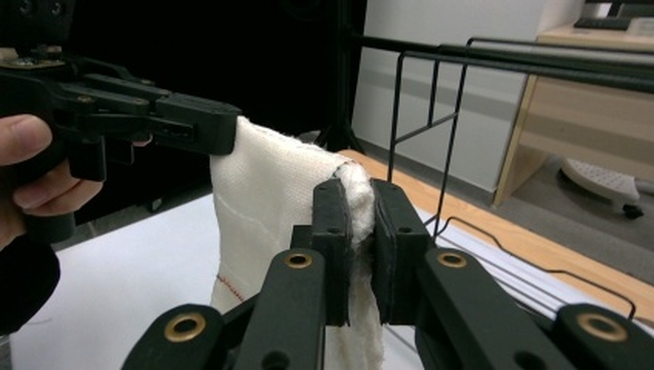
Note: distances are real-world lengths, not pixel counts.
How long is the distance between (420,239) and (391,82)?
68.48 inches

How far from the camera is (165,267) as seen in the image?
16.81 inches

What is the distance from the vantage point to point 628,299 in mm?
386

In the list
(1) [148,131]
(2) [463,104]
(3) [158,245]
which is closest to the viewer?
(1) [148,131]

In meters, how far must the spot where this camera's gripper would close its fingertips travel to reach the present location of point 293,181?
0.043

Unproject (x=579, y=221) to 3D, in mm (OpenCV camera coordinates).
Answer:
(1095, 158, 1440)

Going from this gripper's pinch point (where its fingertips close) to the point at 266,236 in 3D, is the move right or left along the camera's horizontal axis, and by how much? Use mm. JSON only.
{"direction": "left", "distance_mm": 40}

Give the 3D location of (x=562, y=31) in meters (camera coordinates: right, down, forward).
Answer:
(0.843, -0.548, 1.189)

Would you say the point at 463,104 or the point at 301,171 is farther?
the point at 463,104

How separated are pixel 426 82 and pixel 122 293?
147.9 cm

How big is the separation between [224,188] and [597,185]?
1.829 m

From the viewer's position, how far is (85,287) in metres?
0.399

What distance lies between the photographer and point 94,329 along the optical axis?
1.153 ft

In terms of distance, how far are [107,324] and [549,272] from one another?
526 millimetres

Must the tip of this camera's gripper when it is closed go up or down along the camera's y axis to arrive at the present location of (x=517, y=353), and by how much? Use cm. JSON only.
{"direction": "down", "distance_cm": 1.8}

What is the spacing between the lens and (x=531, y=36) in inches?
46.17

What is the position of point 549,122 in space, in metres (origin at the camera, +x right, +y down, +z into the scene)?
(0.856, -0.238, 1.275)

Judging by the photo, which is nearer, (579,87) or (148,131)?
(148,131)

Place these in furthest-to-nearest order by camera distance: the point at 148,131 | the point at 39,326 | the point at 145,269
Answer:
the point at 145,269 → the point at 39,326 → the point at 148,131

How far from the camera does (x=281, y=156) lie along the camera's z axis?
0.155m

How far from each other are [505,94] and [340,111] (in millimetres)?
699

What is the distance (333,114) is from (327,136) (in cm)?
11.2

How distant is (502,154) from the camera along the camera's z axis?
142.0 centimetres

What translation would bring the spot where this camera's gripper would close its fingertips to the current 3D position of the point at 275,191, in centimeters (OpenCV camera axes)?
(-3.3, -0.3, 4.8)

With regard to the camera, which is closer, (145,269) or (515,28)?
(145,269)

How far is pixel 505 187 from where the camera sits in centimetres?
150.4

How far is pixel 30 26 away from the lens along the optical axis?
16.5 cm
